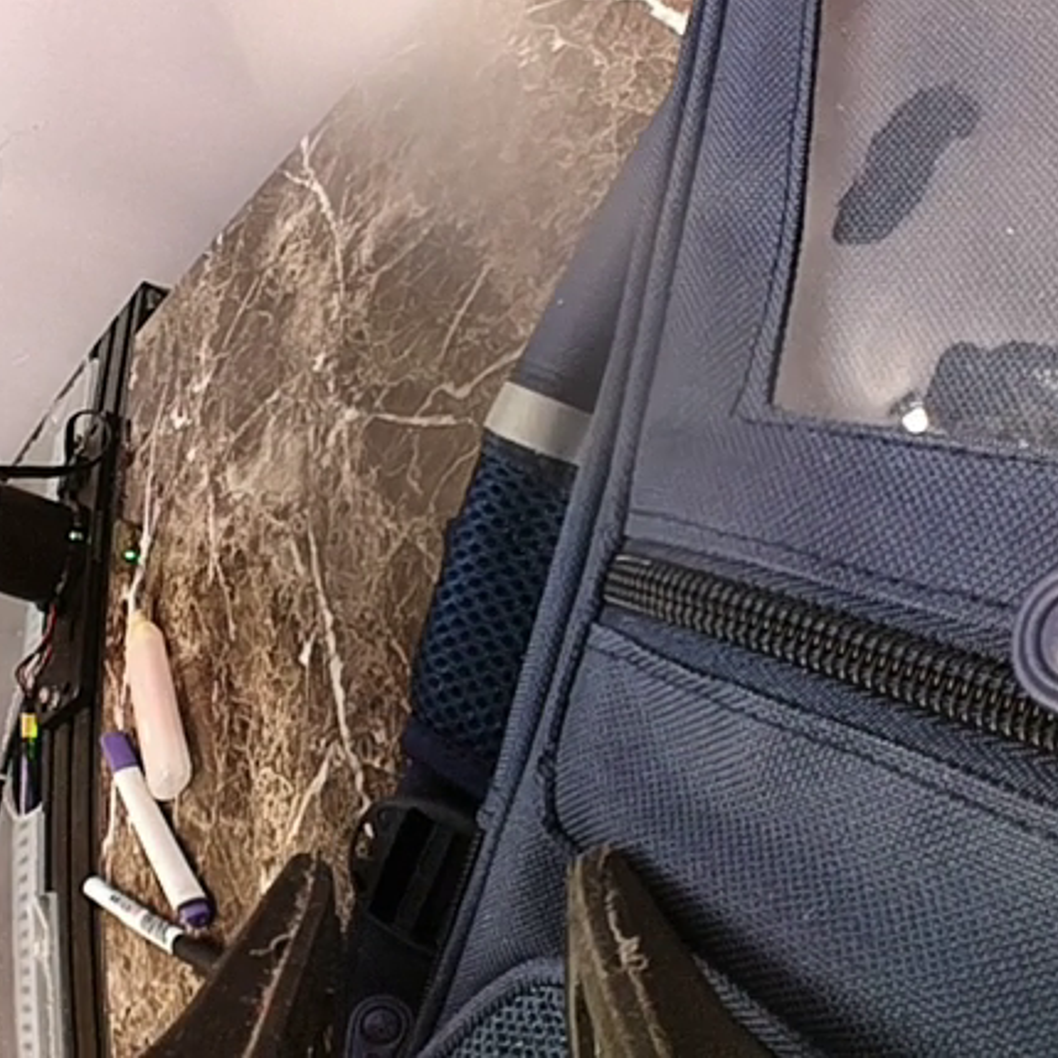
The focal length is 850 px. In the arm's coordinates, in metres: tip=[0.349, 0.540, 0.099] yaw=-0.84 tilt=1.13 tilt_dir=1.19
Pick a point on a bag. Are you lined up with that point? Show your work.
Bag: at (874, 595)
Going straight down, the gripper lands at: (492, 895)
Error right in the picture ≈ 0.054 m
Error up in the picture ≈ 0.027 m
Picture right, in the arm's axes = (cos(yaw), sin(yaw)) = (cos(-0.84), sin(-0.84)) = (0.667, -0.745)
Picture up, in the arm's axes = (-sin(yaw), cos(yaw)) = (0.745, 0.667)
Move = error right * picture right + error up * picture up = 0.054 * (0.667, -0.745) + 0.027 * (0.745, 0.667) = (0.056, -0.022) m
New position = tip + move = (0.349, 0.540) + (0.056, -0.022) = (0.405, 0.518) m
Distance to move = sqrt(0.056^2 + (-0.022)^2) = 0.060 m
Lined up (within 0.02 m)? 0.060 >= 0.02, so no
